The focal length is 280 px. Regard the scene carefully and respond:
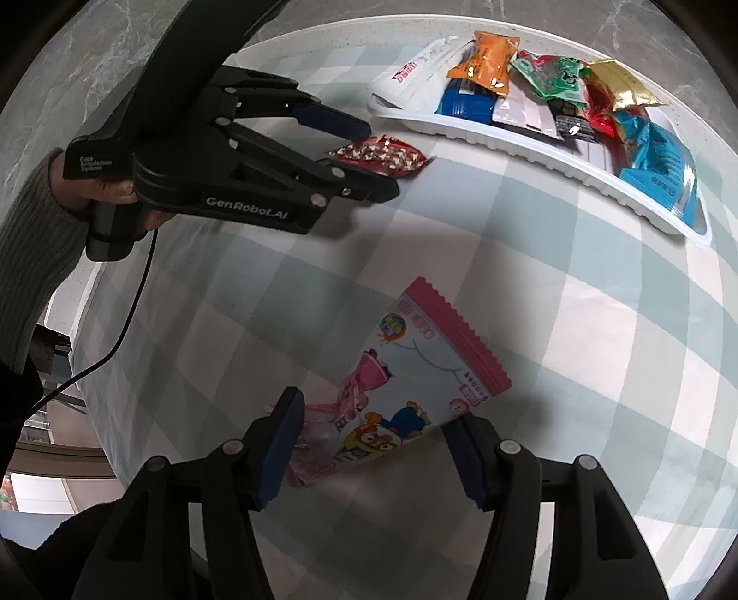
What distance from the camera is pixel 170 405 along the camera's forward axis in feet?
0.533

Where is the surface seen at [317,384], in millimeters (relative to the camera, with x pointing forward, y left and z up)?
(143, 28, -34)

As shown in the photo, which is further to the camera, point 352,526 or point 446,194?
point 446,194

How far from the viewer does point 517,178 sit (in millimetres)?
151

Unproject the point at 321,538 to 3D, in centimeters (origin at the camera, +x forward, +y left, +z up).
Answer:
(11.7, 2.7, -11.8)

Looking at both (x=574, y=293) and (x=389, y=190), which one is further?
(x=389, y=190)

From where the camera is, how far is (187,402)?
0.159 m

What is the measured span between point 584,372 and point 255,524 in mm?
202

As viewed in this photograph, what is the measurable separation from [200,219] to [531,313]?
265mm

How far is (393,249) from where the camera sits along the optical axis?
15.5 centimetres

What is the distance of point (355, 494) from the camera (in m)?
0.122

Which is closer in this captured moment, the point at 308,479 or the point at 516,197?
the point at 308,479

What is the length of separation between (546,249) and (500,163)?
72 millimetres

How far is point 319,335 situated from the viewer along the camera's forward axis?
0.493ft

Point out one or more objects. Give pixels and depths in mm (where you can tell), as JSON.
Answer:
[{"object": "tray", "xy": [599, 184]}, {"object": "pink cartoon pouch", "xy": [405, 392], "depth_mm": 92}]

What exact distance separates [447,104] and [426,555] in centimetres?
27.9

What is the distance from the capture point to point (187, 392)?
0.529 ft

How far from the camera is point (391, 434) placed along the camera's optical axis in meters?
0.098
